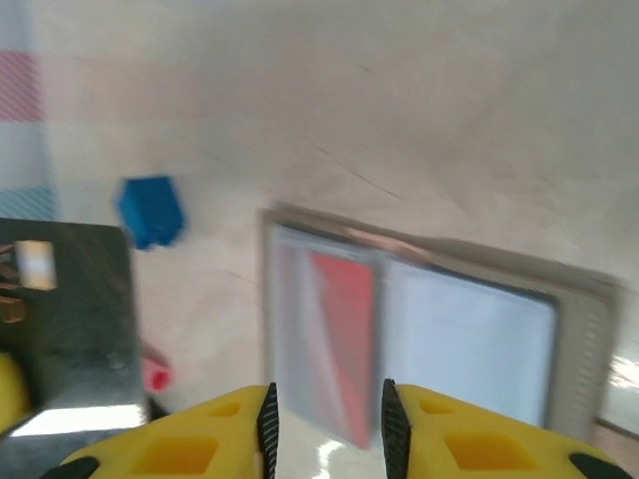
Need depth of the thin black rectangular plastic card at x=61, y=311 from the camera. No need to be exact. 102 millimetres
Measure the surface at x=566, y=168 to the surface at x=352, y=317, straight line. No need to be exact. 101 millimetres
How far away does the red card at x=345, y=316 sit from the point where this was shot? No need to be exact. 195 millimetres
Looking at this photo, what's the depth of the surface at x=540, y=363? No need to be exact. 136 millimetres
Would the surface at x=185, y=347 be farther from the viewpoint than the surface at x=509, y=247? Yes
Let me know the depth of the surface at x=566, y=168. No need to be exact. 128 millimetres
Is the surface at x=264, y=293 in excess of 100 millimetres from the lens? Yes
So how far away from us is the surface at x=352, y=317 in this picture? No need to be exact. 192 millimetres
